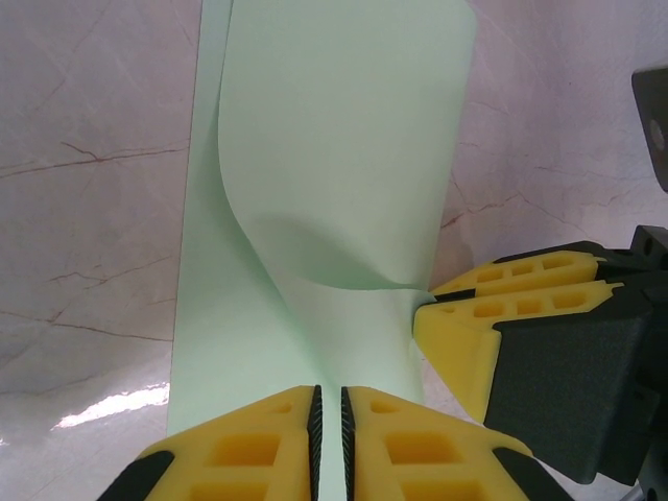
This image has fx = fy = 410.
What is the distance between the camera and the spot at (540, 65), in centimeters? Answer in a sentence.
Looking through the camera, the spot at (540, 65) is about 18.1 cm away.

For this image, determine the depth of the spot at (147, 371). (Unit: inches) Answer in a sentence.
The z-distance from the camera to the spot at (147, 371) is 4.3 in.

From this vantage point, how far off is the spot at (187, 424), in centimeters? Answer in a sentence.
Relative to the camera, the spot at (187, 424) sits at a depth of 11.8 cm.

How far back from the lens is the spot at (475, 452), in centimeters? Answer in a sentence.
The depth of the spot at (475, 452) is 6.2 cm.

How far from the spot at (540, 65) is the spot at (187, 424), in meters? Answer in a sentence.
The real-world distance between the spot at (187, 424) and the spot at (540, 65) is approximately 0.200 m.

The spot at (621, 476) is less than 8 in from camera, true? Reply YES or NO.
YES

